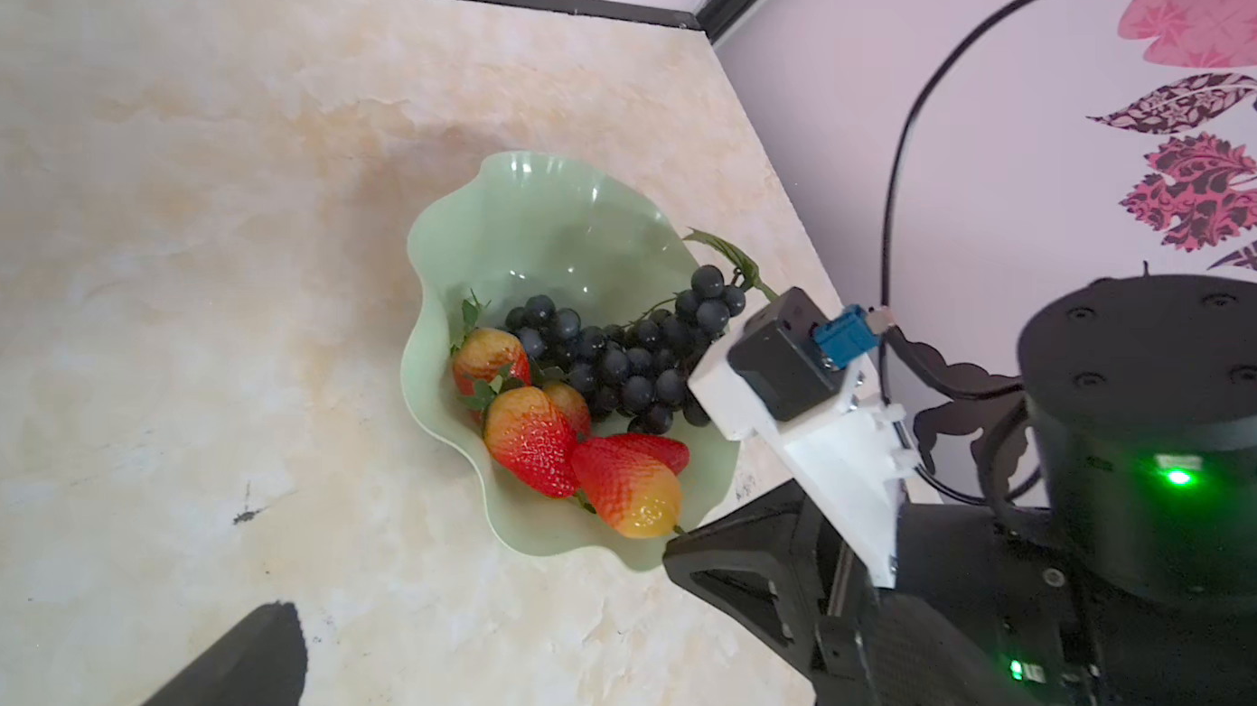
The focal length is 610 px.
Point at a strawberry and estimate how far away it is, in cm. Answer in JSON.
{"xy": [631, 487], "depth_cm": 28.7}
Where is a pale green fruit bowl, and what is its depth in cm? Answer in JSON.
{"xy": [552, 231], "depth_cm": 39.4}
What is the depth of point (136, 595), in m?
0.236
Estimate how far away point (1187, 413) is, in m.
0.136
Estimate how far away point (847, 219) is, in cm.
69.4
